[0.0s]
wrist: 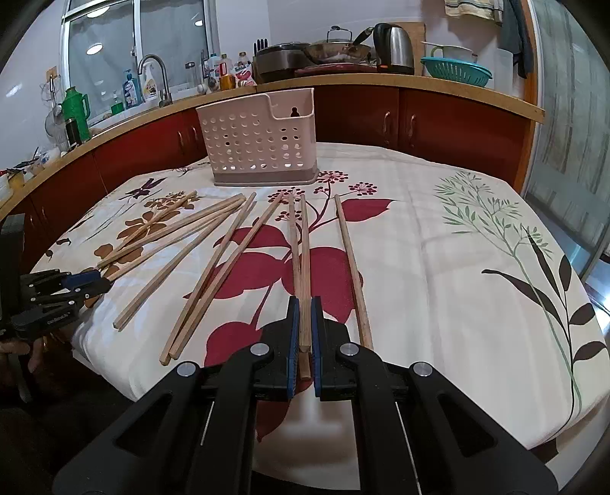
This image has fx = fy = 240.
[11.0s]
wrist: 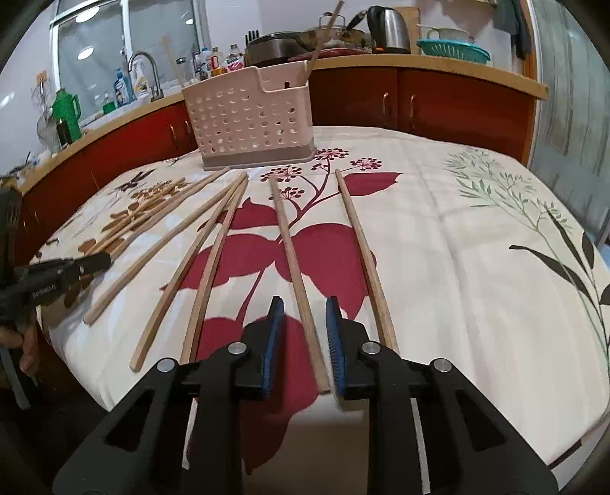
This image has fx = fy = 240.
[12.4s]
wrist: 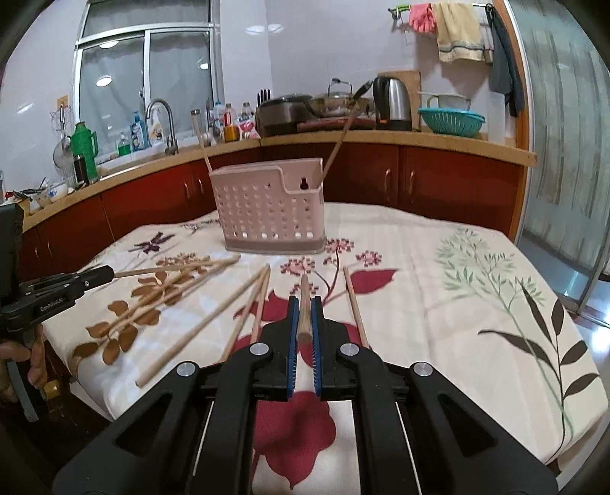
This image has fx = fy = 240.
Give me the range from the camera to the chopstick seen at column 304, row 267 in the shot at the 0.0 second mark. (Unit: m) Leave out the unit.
0.206
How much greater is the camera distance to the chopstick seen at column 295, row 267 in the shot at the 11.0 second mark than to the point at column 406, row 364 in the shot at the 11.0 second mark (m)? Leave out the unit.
0.091
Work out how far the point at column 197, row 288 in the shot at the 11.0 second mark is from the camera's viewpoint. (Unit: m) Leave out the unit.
0.153
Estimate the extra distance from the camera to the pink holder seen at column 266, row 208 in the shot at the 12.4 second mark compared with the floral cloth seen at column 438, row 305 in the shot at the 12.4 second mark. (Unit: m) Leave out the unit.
0.114
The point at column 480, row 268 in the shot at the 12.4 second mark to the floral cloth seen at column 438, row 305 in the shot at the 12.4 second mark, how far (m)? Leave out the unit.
0.129
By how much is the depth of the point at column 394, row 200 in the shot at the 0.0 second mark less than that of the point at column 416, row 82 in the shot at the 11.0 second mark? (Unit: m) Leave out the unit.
0.169
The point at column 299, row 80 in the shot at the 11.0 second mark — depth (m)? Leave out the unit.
0.273
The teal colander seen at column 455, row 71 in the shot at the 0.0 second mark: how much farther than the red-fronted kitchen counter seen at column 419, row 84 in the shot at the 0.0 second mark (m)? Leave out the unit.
0.070
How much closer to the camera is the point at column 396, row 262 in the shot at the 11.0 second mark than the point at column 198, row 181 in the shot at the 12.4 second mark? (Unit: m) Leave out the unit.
0.760
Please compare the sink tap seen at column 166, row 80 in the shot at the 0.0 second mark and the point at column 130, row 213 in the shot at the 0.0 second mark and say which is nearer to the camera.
point at column 130, row 213 in the shot at the 0.0 second mark
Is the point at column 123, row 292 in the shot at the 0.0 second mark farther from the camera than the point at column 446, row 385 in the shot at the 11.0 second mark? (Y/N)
Y.
